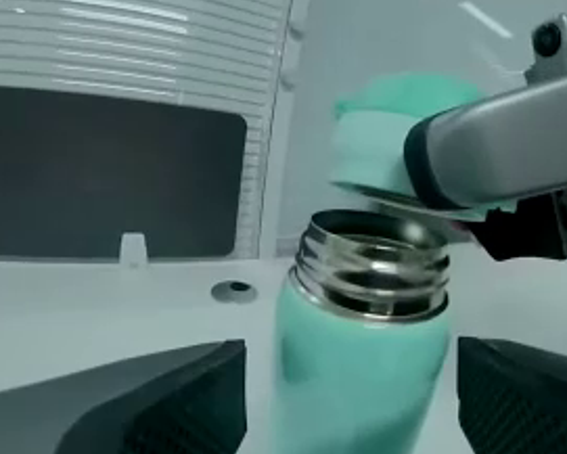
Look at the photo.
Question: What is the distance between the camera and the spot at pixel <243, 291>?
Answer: ~481 millimetres.

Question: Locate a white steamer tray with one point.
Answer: Not found.

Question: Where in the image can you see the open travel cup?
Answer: <350, 427>

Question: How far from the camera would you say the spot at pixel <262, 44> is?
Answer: ~506 millimetres.

